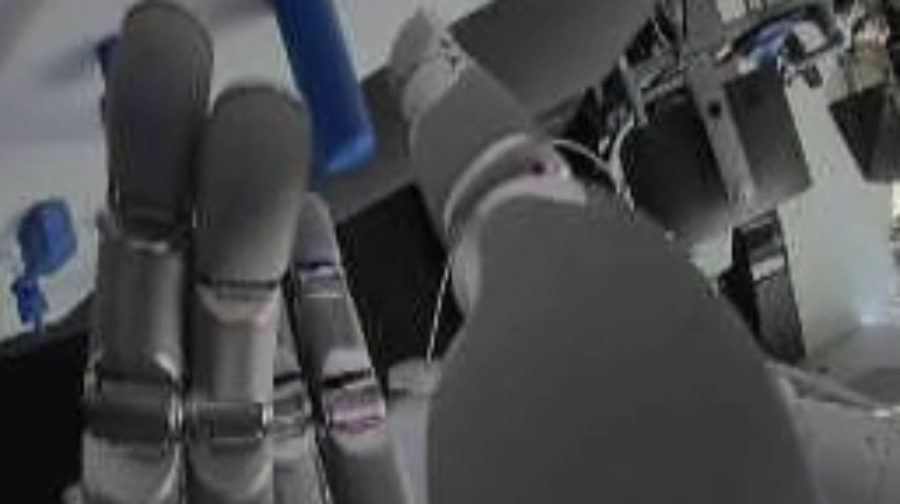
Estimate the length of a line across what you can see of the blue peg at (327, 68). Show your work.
True span ≈ 1.6 cm
Opposite edges: (292, 78), (353, 61)
Span in the image = √((353 − 292)² + (78 − 61)²) = 63 px
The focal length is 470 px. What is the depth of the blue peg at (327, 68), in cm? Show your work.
Distance from the camera = focal length × true span ÷ span in the image = 470 × 1.6 ÷ 63 = 11.9 cm
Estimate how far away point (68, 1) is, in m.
0.077
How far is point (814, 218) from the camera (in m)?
2.745
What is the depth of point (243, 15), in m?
0.121
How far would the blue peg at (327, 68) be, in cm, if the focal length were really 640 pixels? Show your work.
Distance from the camera = focal length × true span ÷ span in the image = 640 × 1.6 ÷ 63 = 16.3 cm
